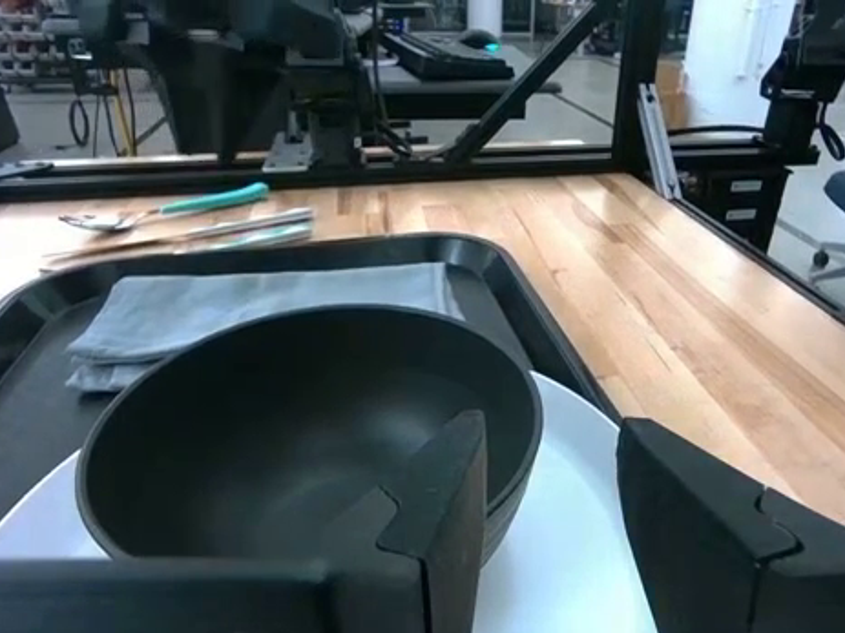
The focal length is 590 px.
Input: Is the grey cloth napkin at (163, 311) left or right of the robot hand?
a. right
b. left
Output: b
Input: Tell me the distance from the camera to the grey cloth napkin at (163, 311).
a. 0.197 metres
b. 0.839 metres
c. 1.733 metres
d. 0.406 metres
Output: d
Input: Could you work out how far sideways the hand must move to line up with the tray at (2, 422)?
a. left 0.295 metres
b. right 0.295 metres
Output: a
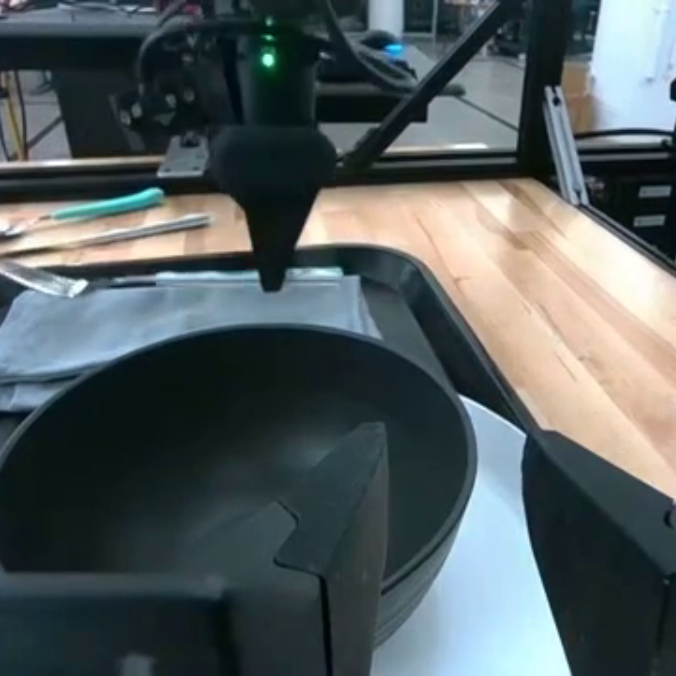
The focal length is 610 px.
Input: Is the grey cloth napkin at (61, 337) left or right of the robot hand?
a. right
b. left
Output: b
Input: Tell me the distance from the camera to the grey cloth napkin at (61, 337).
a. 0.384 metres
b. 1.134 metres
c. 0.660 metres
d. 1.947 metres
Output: a
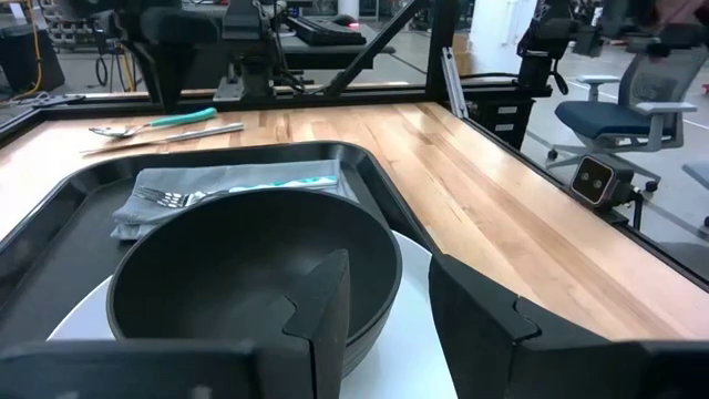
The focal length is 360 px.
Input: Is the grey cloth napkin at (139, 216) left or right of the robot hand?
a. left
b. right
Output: a
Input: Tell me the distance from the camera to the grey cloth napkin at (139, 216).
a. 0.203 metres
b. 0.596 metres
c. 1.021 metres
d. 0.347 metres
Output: d
